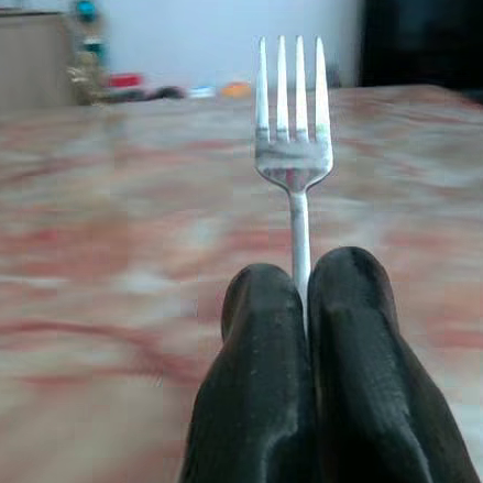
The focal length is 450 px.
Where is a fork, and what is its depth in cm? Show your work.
Position in the image: (294, 142)
Edge pixels: (259, 173), (329, 173)
Size in pixels = 329 − 259 = 70 px
True size ≈ 2.0 cm
Depth = focal length × true size / size in pixels = 450 × 2.0 / 70 = 12.9 cm
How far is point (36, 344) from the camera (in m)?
0.247
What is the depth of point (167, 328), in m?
0.252
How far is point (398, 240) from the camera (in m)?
0.326
